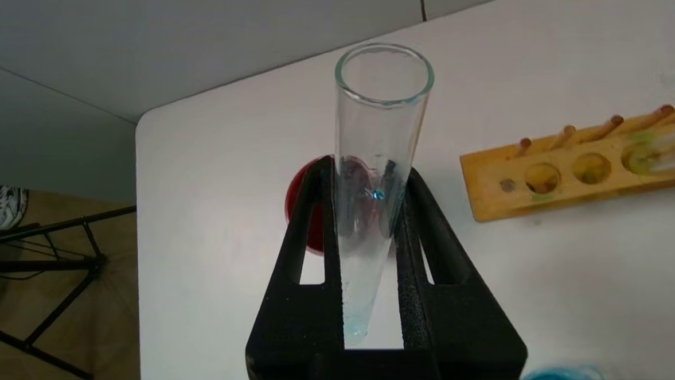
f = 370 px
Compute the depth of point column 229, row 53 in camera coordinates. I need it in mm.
It's about 399 mm away.

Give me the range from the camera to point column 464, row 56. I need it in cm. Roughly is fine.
It's roughly 38 cm from the lens.

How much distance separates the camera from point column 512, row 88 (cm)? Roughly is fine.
That's 36 cm.

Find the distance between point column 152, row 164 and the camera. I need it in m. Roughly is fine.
The depth is 0.47 m.

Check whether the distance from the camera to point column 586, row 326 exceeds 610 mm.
No

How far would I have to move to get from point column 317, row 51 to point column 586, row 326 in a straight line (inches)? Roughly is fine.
Close to 15 in.

